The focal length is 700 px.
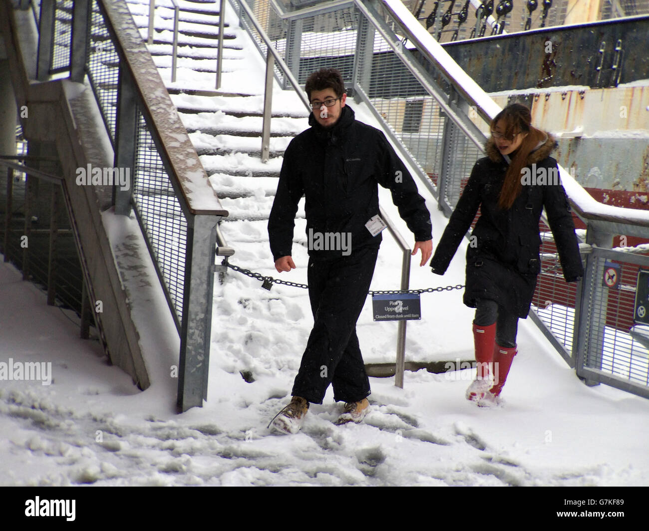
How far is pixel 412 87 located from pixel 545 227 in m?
2.01

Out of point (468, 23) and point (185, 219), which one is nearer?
point (185, 219)

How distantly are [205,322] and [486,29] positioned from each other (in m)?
10.5

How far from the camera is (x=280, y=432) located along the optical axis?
3383 millimetres

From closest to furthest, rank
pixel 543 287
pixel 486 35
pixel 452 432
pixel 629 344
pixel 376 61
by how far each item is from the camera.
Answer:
1. pixel 452 432
2. pixel 629 344
3. pixel 543 287
4. pixel 376 61
5. pixel 486 35

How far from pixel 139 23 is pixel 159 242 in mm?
6072

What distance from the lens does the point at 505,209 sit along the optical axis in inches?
147

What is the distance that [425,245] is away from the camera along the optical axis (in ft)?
11.7

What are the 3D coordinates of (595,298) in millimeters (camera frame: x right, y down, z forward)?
(1693, 204, 4359)

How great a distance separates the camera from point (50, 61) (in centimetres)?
620

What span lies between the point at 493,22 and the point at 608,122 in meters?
4.89

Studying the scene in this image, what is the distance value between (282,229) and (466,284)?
1081mm

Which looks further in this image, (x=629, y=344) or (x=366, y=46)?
(x=366, y=46)

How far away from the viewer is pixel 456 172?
6.10 metres

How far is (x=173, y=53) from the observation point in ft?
24.8

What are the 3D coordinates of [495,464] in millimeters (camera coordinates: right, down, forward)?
(762, 889, 3109)

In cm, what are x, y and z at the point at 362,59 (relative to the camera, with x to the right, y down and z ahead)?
(42, -227, 767)

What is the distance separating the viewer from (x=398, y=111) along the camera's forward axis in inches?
273

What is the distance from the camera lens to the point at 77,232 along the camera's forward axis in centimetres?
495

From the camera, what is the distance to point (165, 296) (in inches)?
161

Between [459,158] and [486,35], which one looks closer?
[459,158]

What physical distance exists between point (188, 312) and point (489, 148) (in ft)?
6.07

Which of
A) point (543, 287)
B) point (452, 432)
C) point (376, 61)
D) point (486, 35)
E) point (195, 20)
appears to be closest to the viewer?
point (452, 432)
